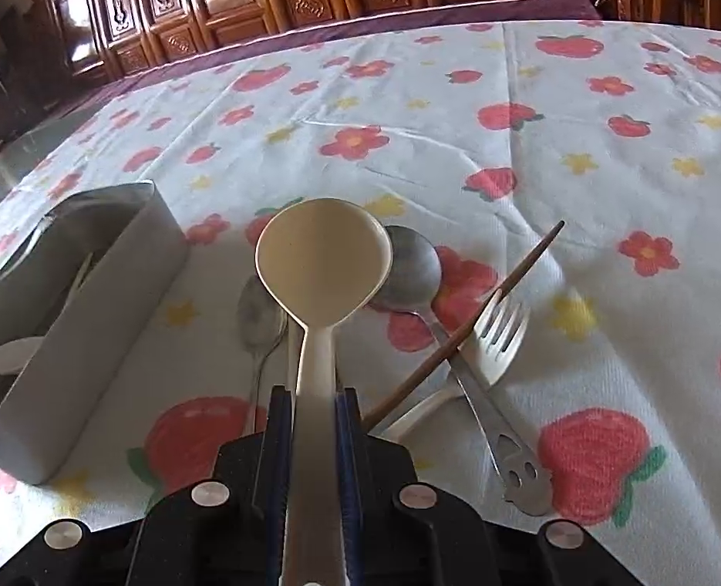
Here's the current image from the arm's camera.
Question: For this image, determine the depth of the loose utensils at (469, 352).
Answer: 20.5 centimeters

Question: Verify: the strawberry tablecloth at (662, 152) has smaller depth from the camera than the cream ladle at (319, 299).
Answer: no

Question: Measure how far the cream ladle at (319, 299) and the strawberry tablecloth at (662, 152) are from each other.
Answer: 27.2 centimeters

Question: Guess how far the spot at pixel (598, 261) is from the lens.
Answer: 22.8 centimeters

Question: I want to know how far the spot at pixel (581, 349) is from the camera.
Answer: 19.5 centimeters

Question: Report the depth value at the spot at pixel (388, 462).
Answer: 9.4 centimeters

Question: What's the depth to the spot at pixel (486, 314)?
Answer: 20.2 centimeters

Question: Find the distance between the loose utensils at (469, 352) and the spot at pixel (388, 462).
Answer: 11.9 centimeters

